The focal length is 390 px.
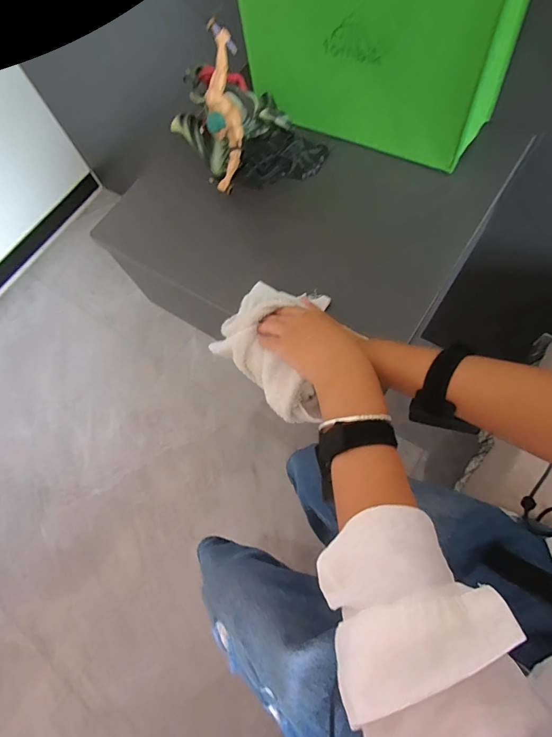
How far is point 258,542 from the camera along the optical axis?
1056 millimetres

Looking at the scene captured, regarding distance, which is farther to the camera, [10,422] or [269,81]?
[10,422]

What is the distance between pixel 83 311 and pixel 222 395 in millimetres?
642

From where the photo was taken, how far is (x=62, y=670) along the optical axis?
954mm

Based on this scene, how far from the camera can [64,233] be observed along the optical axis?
148.3 centimetres

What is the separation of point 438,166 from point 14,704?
1.478 meters

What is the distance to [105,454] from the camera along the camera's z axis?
1189 millimetres

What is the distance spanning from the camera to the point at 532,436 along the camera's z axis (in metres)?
0.299

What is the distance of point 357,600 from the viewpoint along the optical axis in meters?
0.252

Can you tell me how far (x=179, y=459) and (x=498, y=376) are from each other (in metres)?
0.993

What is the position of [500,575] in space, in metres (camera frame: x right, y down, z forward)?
(0.243, 0.224, 0.422)

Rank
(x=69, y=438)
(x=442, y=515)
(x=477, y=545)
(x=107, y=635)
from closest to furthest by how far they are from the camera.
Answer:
1. (x=477, y=545)
2. (x=442, y=515)
3. (x=107, y=635)
4. (x=69, y=438)

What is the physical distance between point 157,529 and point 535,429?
102.4cm

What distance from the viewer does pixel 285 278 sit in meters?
0.625

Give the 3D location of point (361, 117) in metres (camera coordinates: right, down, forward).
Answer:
(0.127, -0.374, 0.583)

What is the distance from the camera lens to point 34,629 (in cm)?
100.4

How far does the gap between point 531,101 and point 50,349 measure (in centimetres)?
146.4

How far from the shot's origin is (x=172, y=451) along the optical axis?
3.818 feet

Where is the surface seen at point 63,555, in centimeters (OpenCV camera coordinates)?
(-58.9, 51.7, 108.0)

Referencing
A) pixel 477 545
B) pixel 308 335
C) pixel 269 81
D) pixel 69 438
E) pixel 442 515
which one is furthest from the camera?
pixel 69 438

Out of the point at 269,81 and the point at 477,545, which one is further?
the point at 269,81

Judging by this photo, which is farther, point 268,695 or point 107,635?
point 107,635

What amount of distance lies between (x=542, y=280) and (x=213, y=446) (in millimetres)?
935
